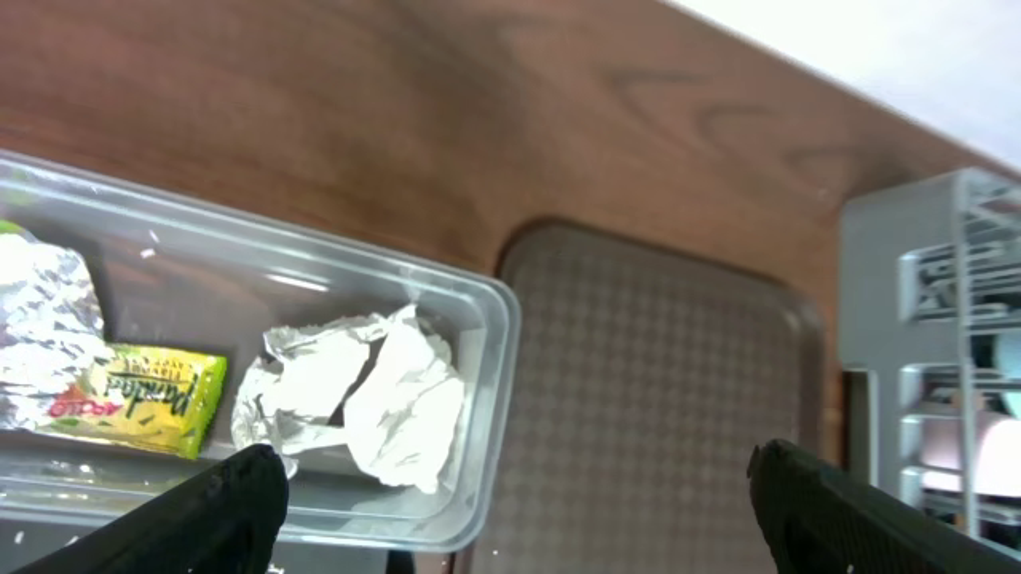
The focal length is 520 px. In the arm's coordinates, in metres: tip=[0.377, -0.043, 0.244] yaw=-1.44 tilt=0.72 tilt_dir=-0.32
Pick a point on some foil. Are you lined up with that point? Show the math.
Foil: pixel (51, 316)
Where the gripper would land if lowered vertically: (373, 409)
Offset right in the image ~ -0.164 m
Offset up in the image ~ 0.048 m
Image right, in the arm's axes = (cos(yaw), sin(yaw)) = (cos(-1.44), sin(-1.44)) = (0.130, -0.991)
Image up, in the arm's axes = (-sin(yaw), cos(yaw)) = (0.991, 0.130)
Move = offset right * image right + offset up * image up = -0.164 * (0.130, -0.991) + 0.048 * (0.991, 0.130) = (0.026, 0.169) m
New position = tip + move = (0.377, -0.043) + (0.026, 0.169) = (0.403, 0.126) m
Length of the move = sqrt(0.026**2 + 0.169**2) = 0.171 m
Lined up (within 0.02 m)? 0.171 >= 0.02, so no
